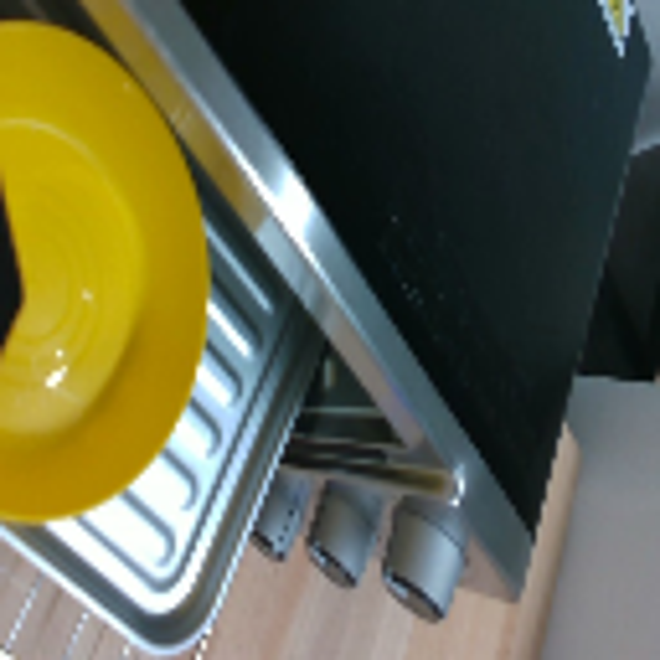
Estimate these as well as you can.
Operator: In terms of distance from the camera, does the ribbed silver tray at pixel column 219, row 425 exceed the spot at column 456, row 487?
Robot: yes
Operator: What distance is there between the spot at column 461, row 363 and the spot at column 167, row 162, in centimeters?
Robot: 13.1 centimeters
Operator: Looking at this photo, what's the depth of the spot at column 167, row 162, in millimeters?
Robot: 254 millimeters
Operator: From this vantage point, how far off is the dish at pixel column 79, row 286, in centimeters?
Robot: 26.5 centimeters
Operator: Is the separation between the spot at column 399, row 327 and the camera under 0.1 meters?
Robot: no
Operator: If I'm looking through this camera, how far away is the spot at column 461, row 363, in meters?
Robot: 0.254 meters
